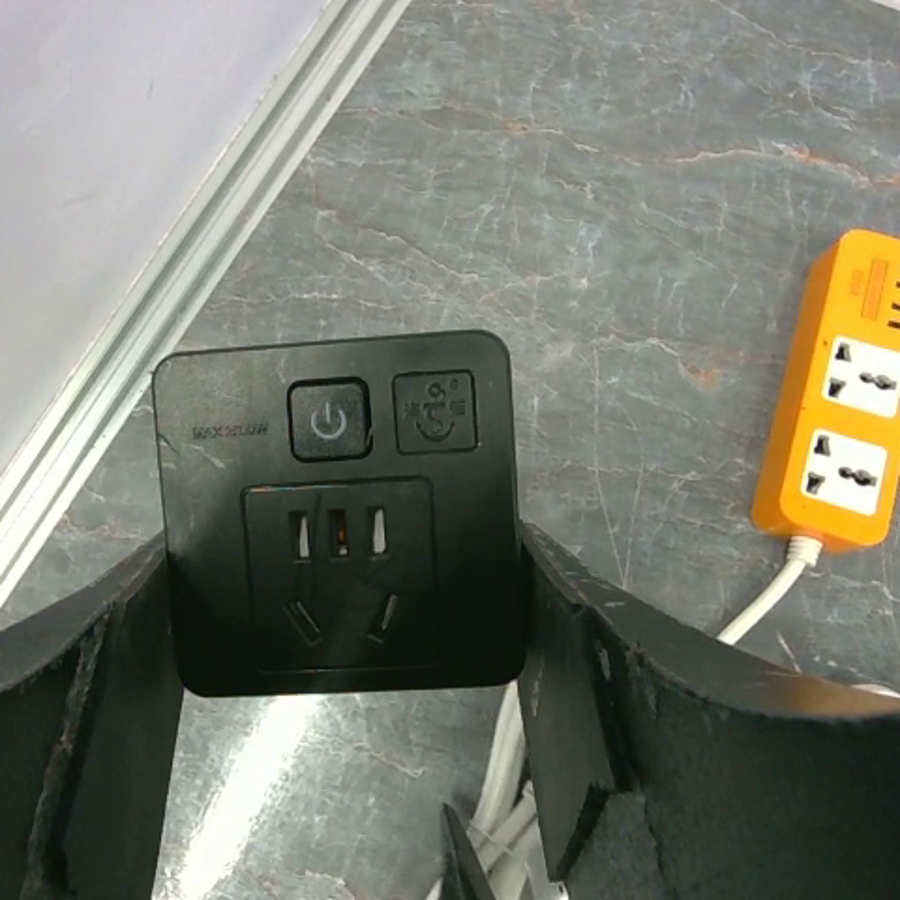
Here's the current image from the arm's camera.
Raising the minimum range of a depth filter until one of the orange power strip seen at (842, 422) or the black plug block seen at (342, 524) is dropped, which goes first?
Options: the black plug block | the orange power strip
the black plug block
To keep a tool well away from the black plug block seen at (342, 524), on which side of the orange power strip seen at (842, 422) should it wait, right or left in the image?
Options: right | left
right
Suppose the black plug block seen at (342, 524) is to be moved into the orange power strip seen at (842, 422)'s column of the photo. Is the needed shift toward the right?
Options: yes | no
yes
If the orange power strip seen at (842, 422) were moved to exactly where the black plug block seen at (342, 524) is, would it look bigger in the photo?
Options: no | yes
yes
